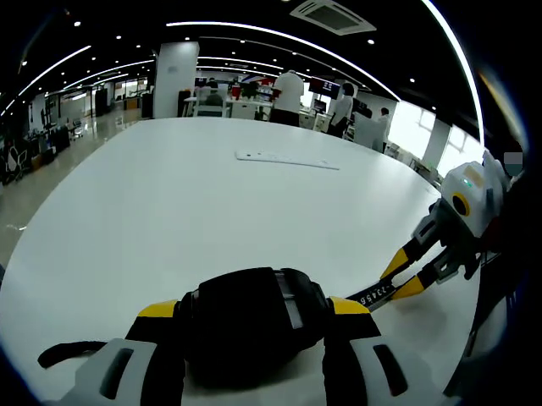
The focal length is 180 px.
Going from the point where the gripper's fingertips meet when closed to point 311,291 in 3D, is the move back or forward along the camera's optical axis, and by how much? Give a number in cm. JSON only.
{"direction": "back", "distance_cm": 3.4}

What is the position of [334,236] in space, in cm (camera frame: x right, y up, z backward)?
(10.1, -3.0, -23.3)

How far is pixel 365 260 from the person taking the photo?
206 mm

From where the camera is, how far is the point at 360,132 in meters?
1.260

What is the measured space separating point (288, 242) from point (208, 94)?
2.976 meters

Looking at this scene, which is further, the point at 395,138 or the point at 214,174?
the point at 395,138

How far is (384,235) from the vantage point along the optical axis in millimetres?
258

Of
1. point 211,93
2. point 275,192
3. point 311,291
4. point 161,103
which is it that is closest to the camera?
point 311,291

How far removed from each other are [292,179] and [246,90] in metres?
3.602

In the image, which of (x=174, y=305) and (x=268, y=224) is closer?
(x=174, y=305)

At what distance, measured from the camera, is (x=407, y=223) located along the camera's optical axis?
0.315 metres

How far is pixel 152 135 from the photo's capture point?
0.458 m

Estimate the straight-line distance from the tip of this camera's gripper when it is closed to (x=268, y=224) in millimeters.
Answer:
121

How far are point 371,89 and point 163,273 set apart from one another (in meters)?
7.337

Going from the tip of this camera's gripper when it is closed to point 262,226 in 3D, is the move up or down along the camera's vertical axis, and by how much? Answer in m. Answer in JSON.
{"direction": "up", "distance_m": 0.044}

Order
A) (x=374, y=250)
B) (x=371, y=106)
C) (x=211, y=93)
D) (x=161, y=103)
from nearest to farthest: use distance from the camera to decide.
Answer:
(x=374, y=250) < (x=211, y=93) < (x=161, y=103) < (x=371, y=106)

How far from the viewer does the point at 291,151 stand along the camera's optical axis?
508mm

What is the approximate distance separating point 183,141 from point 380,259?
1.694ft

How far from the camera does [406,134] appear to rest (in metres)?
3.697

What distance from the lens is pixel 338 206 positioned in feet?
0.983

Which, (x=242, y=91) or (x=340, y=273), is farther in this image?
(x=242, y=91)

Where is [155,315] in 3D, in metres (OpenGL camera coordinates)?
(-0.056, -0.053, -0.071)

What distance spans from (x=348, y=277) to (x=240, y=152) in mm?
360

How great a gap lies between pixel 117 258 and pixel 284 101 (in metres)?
3.120

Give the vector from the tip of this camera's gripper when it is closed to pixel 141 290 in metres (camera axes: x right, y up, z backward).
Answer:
(-0.110, -0.009, -0.008)

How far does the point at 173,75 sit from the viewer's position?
11.841 feet

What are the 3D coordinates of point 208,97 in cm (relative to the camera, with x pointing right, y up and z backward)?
(-83.8, 184.7, -232.6)
